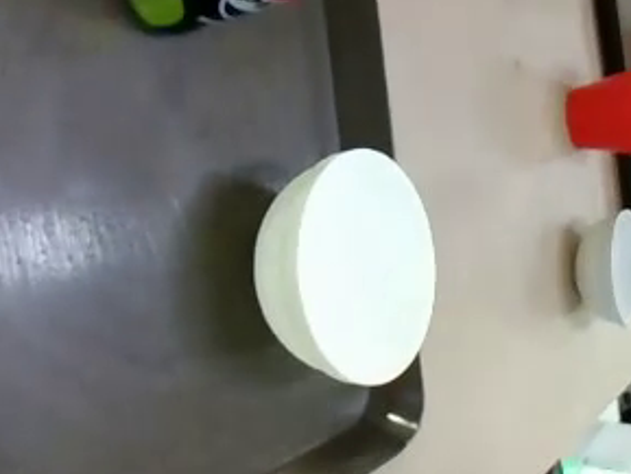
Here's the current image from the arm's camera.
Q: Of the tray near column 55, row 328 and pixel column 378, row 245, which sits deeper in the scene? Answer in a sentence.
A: For the tray near column 55, row 328 versus pixel column 378, row 245, the deeper object is pixel column 378, row 245.
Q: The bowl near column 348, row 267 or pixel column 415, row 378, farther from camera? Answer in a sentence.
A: For the bowl near column 348, row 267 versus pixel column 415, row 378, the deeper object is pixel column 415, row 378.
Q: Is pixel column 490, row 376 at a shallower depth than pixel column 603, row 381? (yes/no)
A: Yes.
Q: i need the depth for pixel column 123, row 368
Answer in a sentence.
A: From the viewpoint of this photo, pixel column 123, row 368 is 34 centimetres away.
